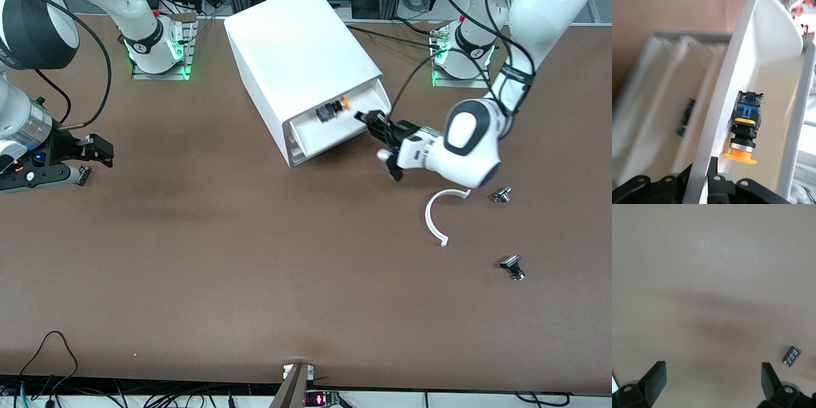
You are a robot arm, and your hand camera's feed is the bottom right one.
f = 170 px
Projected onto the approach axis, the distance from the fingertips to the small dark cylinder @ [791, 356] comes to 32.7 centimetres.
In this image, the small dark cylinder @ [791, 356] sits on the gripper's right.
